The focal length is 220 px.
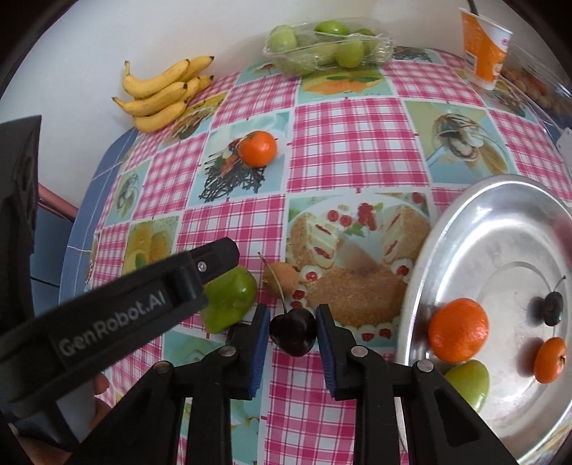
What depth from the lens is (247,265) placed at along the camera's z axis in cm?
17.6

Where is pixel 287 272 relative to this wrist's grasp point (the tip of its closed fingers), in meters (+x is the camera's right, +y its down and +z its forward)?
(-0.003, -0.023, 0.015)

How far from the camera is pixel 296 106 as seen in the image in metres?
0.216

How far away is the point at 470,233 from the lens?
0.388 feet

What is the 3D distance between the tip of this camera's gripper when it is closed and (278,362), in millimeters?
48

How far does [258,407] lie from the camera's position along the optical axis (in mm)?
136

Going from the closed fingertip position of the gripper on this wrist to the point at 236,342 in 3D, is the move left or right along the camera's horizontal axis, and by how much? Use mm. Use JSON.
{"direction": "left", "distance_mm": 24}

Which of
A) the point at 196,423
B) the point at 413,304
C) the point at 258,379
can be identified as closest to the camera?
the point at 196,423

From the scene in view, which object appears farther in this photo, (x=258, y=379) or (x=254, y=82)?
(x=254, y=82)

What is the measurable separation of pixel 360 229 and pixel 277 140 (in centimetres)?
13.1

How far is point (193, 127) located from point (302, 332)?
324mm

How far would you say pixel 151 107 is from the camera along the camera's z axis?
11.35 inches

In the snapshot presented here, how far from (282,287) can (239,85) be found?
1.144 ft

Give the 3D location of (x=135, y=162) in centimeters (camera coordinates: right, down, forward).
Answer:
(-29.9, -17.2, 32.2)

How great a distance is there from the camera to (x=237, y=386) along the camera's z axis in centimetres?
6.4

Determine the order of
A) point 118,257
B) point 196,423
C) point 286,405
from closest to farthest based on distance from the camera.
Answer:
point 196,423, point 286,405, point 118,257

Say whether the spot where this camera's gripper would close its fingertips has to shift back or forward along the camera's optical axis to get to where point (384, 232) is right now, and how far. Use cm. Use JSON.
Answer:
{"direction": "forward", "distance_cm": 1.9}

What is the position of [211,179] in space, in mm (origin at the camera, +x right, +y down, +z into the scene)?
(-88, -81, 225)

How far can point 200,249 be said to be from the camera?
10.5 centimetres

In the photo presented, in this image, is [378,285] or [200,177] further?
[200,177]

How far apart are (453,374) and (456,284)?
62 mm

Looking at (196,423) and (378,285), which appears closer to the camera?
(196,423)

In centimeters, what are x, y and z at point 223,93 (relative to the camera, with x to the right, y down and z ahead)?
(-11.5, -27.1, 29.4)

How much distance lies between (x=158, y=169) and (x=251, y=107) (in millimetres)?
166

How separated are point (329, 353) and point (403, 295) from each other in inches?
3.15

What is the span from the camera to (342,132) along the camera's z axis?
186mm

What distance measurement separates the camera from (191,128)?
277 millimetres
